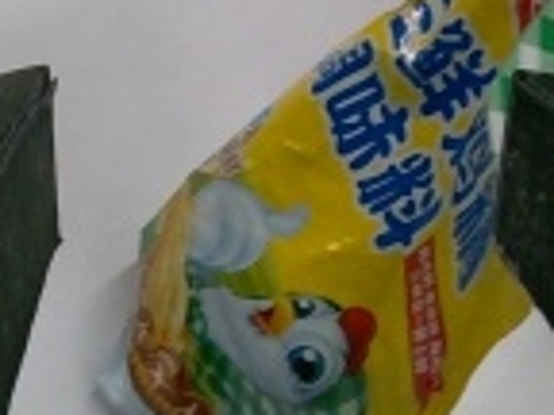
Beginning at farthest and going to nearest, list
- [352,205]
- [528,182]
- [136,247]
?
[136,247]
[352,205]
[528,182]

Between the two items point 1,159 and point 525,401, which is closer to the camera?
point 1,159

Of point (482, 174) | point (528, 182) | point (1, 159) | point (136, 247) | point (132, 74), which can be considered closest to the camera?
point (1, 159)

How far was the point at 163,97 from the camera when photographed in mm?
338

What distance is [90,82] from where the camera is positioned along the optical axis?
1.062ft

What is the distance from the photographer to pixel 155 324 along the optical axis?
0.24 meters

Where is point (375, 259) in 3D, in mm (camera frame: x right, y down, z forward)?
(24, 12, 211)

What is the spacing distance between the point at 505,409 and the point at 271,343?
168 mm

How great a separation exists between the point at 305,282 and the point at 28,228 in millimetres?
130

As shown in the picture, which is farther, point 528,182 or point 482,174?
point 482,174

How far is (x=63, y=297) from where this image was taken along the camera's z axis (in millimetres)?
281

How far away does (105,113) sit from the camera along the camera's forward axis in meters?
0.32

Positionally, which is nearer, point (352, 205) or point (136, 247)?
point (352, 205)

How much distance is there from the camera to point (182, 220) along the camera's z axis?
243mm

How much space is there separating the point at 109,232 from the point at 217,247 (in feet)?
0.27

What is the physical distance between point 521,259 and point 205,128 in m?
0.24

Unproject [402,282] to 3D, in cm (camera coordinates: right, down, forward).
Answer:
(2.9, 1.7, 20.6)

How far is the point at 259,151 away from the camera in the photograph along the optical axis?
0.23 m

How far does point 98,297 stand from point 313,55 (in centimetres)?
16.4

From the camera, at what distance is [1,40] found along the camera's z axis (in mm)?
313

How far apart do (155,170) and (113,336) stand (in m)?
0.07

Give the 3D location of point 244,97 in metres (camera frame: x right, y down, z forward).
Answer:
(-0.015, -0.048, 0.359)

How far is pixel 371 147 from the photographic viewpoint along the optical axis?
21.8 centimetres
